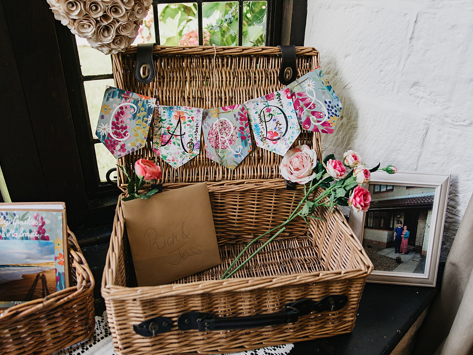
The open wicker lid seen at (211, 92) is how far from point (168, 241)?
(1) 142 mm
(2) 305 mm
(3) 1396 mm
(4) 652 mm
Answer: (2) 305 mm
Find the depth of the kraft paper envelope.
(1) 785 mm
(2) 1578 mm
Answer: (1) 785 mm
From the camera, how far is the string of bunting?
(1) 406 mm
(2) 840 mm
(3) 1739 mm
Answer: (2) 840 mm
Please tell me the depth of the floral patterned card seen at (124, 121) as seen from the camera.
(1) 789 mm
(2) 1422 mm
(3) 2566 mm
Answer: (1) 789 mm
